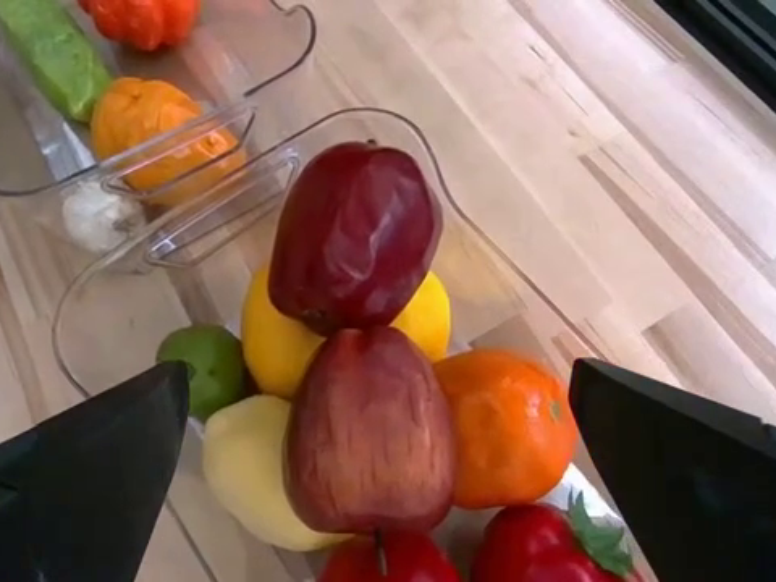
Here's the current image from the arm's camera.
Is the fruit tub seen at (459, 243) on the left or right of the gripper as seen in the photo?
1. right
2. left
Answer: 1. right
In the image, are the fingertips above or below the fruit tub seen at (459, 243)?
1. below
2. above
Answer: 1. below
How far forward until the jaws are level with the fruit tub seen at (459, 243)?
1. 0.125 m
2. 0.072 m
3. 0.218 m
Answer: 3. 0.218 m
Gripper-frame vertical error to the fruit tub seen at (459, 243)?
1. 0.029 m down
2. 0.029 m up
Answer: 1. 0.029 m down
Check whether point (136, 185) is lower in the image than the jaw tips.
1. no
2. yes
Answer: 1. no
